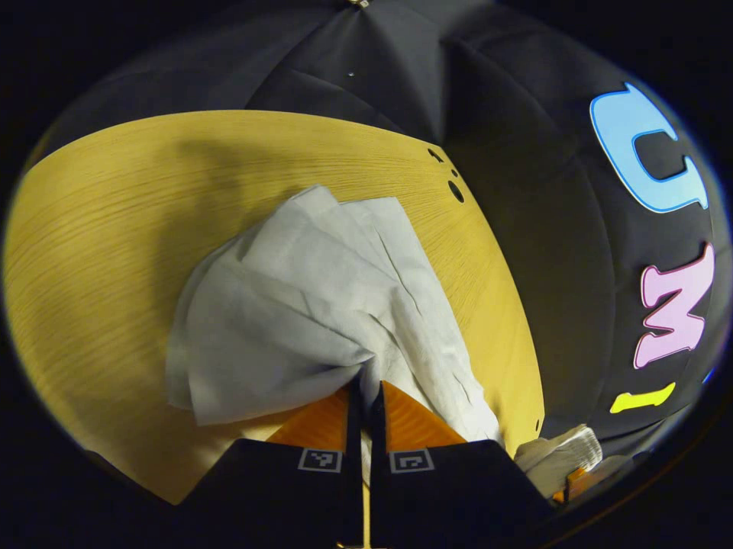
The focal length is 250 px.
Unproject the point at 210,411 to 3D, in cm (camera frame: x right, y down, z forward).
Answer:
(-7.0, 7.0, 7.6)

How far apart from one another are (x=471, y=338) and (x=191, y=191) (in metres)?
0.329

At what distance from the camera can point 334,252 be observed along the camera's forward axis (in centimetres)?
14.8

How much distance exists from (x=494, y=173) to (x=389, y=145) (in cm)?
32.4

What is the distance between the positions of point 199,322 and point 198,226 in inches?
2.23

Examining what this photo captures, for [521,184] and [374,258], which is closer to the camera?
[374,258]

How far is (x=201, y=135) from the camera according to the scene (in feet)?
0.370

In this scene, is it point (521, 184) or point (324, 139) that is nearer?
point (324, 139)

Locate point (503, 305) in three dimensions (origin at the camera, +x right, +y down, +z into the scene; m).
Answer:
(0.273, 0.069, 0.429)

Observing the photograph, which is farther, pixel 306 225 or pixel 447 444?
pixel 306 225

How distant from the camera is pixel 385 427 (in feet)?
0.262

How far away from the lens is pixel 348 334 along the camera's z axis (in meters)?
0.139

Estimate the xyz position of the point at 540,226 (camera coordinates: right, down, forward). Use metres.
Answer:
(0.398, -0.126, 0.445)

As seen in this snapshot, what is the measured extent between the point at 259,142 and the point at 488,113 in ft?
1.682

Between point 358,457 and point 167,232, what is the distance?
0.455 feet

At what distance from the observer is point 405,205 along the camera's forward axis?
0.268 metres

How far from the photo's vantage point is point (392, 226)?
21.7 centimetres

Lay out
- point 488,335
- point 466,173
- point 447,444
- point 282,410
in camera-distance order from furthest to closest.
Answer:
point 466,173 > point 488,335 > point 282,410 > point 447,444

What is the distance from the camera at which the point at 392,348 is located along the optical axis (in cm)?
16.1

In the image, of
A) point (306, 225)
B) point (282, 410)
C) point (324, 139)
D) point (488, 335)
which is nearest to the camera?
point (282, 410)

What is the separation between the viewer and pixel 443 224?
1.076 feet

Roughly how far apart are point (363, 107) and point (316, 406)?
24.22 inches

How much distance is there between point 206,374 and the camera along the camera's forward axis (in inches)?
3.27
